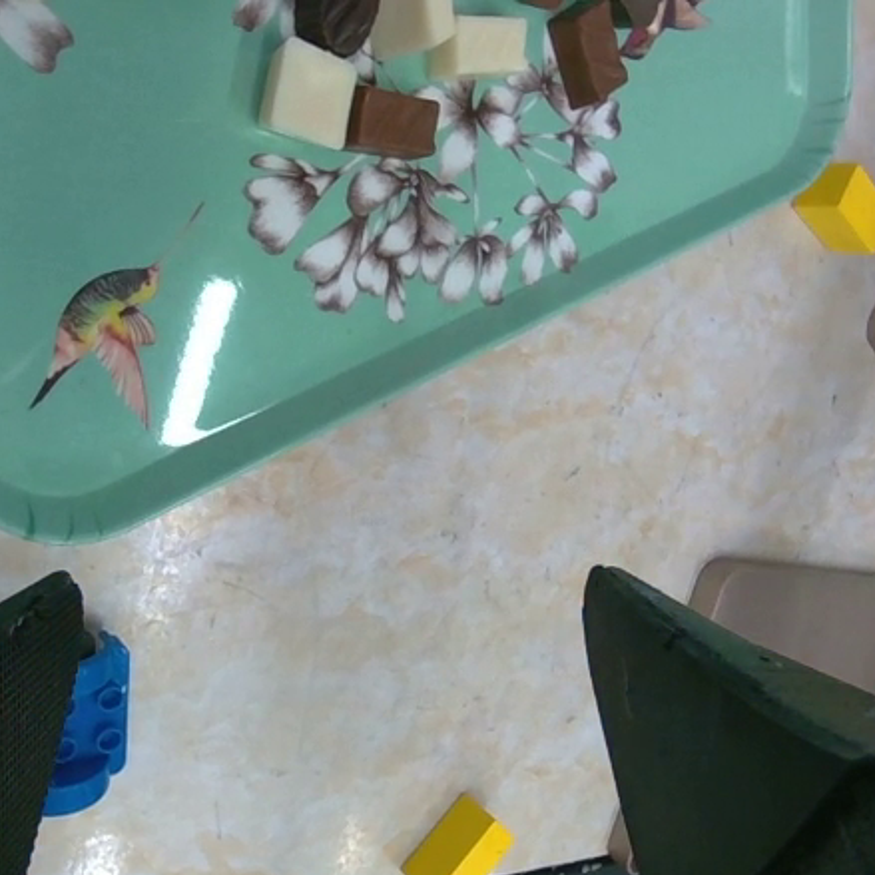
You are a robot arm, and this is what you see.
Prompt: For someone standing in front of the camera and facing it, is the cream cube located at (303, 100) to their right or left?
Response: right

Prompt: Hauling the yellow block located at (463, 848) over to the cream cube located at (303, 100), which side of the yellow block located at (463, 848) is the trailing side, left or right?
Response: right

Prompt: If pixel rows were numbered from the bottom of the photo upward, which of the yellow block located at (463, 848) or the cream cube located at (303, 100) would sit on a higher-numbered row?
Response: the cream cube

